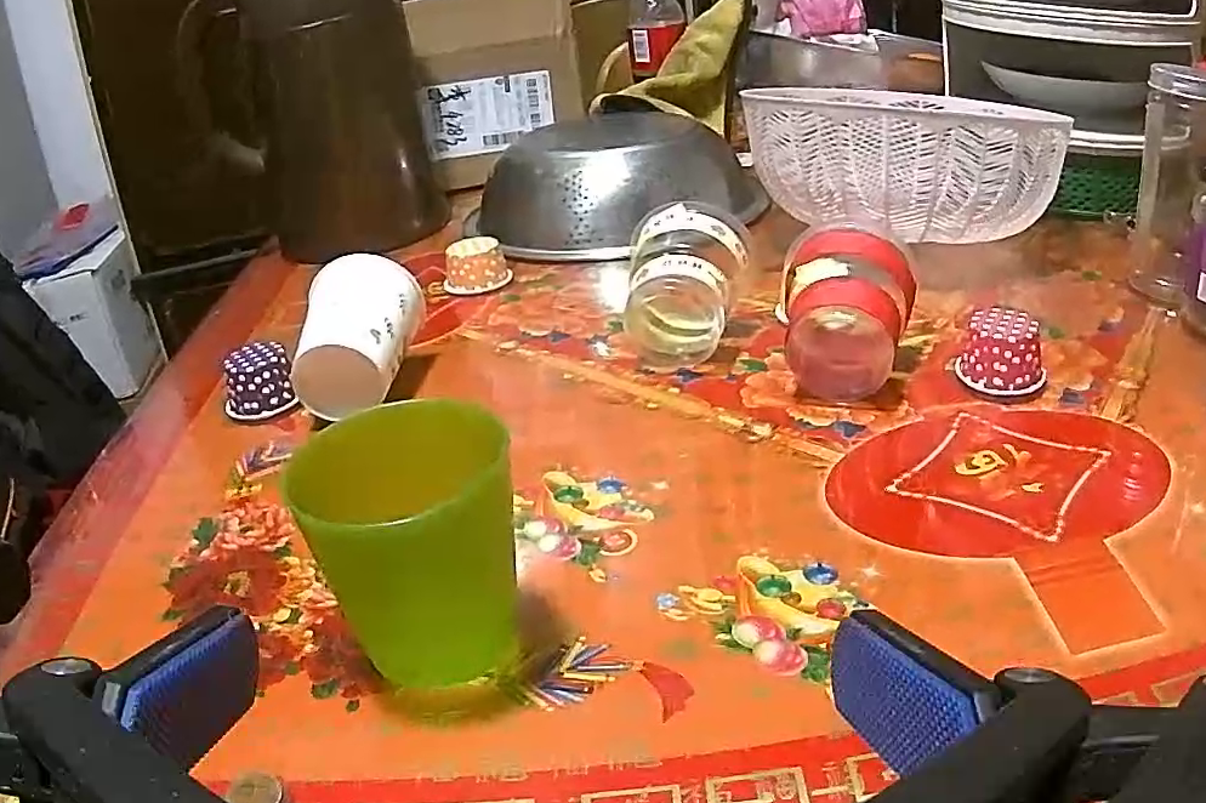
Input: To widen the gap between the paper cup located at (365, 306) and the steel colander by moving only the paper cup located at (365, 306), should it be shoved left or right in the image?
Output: Left
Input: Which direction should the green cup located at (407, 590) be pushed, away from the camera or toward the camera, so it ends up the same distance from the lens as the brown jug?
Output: Away from the camera
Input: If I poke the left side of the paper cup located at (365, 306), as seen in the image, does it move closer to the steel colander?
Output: Yes
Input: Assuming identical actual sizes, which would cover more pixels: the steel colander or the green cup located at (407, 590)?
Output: The green cup
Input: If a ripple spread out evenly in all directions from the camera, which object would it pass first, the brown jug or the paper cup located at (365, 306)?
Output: The paper cup
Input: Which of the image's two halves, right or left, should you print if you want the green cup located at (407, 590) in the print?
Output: Left
